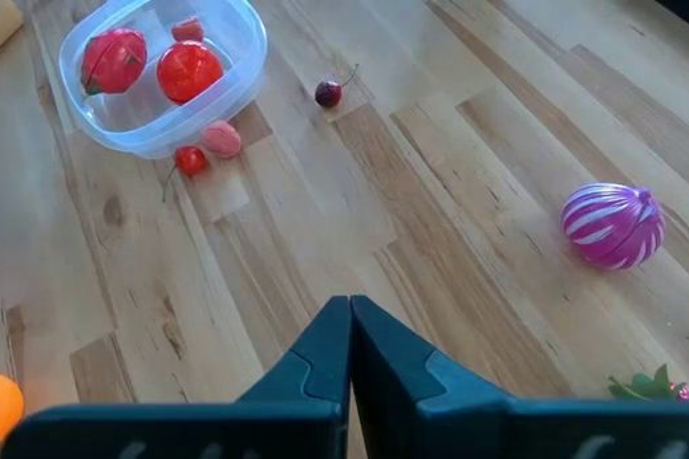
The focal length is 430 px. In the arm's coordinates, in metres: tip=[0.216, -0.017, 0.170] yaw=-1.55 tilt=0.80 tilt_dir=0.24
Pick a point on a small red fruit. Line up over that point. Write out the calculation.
Small red fruit: at (328, 90)
Where the gripper would land: (388, 387)
Error right in the picture ~ -0.032 m
Error up in the picture ~ 0.238 m
Picture right, in the arm's axes = (cos(yaw), sin(yaw)) = (cos(-1.55), sin(-1.55)) = (0.021, -1.000)
Picture up, in the arm's axes = (-sin(yaw), cos(yaw)) = (1.000, 0.021)
Move = error right * picture right + error up * picture up = -0.032 * (0.021, -1.000) + 0.238 * (1.000, 0.021) = (0.237, 0.037) m
New position = tip + move = (0.216, -0.017) + (0.237, 0.037) = (0.453, 0.020) m
Length of the move = sqrt(0.237**2 + 0.037**2) = 0.240 m
Lined up before moving (within 0.02 m)? 0.240 >= 0.02, so no
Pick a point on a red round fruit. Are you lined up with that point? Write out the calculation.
Red round fruit: at (190, 70)
Where the gripper would land: (388, 387)
Error right in the picture ~ -0.147 m
Error up in the picture ~ 0.256 m
Picture right, in the arm's axes = (cos(yaw), sin(yaw)) = (cos(-1.55), sin(-1.55)) = (0.021, -1.000)
Picture up, in the arm's axes = (-sin(yaw), cos(yaw)) = (1.000, 0.021)
Move = error right * picture right + error up * picture up = -0.147 * (0.021, -1.000) + 0.256 * (1.000, 0.021) = (0.253, 0.152) m
New position = tip + move = (0.216, -0.017) + (0.253, 0.152) = (0.469, 0.135) m
Length of the move = sqrt(0.253**2 + 0.152**2) = 0.295 m
Lined up (within 0.02 m)? 0.295 >= 0.02, so no
